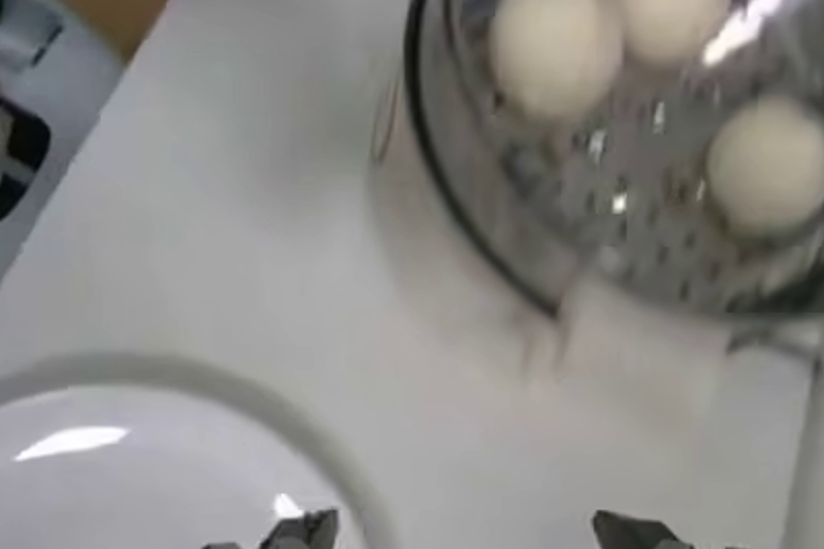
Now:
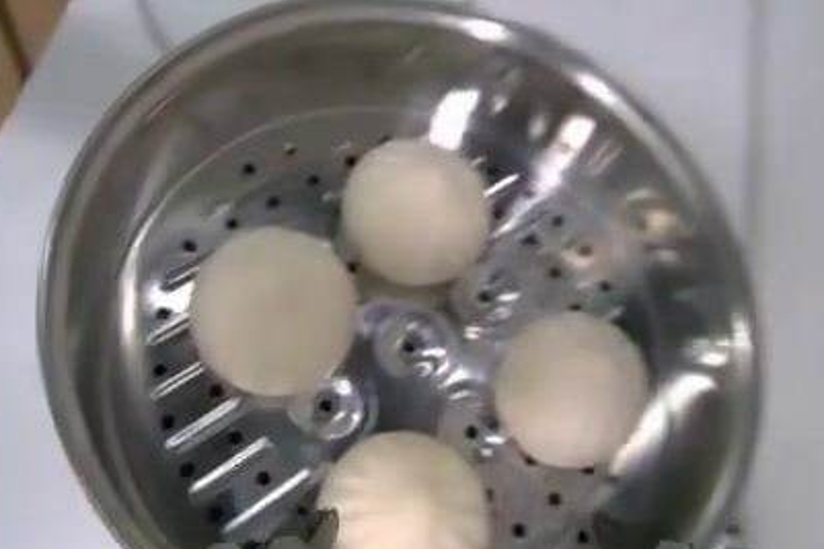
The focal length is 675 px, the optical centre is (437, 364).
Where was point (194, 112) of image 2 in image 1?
out of view
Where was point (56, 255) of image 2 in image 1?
out of view
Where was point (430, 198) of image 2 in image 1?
out of view
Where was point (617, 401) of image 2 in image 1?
[820, 174]
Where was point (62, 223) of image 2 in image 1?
out of view
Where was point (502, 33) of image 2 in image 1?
out of view
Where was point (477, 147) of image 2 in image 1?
out of view
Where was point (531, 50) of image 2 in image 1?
out of view
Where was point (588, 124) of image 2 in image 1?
out of view
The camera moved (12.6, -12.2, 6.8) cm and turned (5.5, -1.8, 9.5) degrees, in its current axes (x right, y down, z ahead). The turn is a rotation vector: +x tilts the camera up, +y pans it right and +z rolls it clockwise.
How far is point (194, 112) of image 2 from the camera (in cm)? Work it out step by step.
Match in image 1: out of view, so can't triangulate
Depth ≈ 30.6 cm
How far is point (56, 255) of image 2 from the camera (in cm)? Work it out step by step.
Match in image 1: out of view, so can't triangulate
Depth ≈ 24.5 cm
